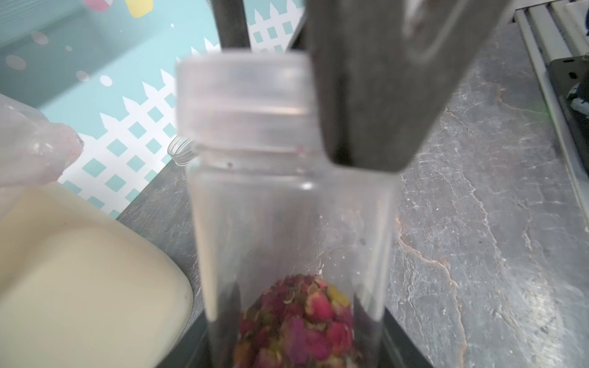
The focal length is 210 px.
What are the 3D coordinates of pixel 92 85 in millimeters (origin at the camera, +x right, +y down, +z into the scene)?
(-440, -201, 452)

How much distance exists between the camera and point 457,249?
202 millimetres

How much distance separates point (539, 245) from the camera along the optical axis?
181mm

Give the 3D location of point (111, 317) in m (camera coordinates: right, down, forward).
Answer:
(-0.153, 0.104, 0.178)

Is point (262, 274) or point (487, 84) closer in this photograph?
point (262, 274)

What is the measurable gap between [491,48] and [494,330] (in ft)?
1.43

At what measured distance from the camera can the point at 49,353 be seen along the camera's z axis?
0.15 metres

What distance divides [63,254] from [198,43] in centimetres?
68.1

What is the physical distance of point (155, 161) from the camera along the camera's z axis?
0.57m

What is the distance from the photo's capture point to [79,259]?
15.5cm

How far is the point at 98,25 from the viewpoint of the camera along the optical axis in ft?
1.47

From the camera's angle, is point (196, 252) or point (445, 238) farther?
point (196, 252)

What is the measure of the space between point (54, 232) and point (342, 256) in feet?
0.65

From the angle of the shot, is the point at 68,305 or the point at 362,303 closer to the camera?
the point at 362,303

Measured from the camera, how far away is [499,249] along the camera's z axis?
7.49 inches

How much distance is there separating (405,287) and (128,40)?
0.72 m

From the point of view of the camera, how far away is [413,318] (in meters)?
0.18

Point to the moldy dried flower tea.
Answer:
(294, 320)
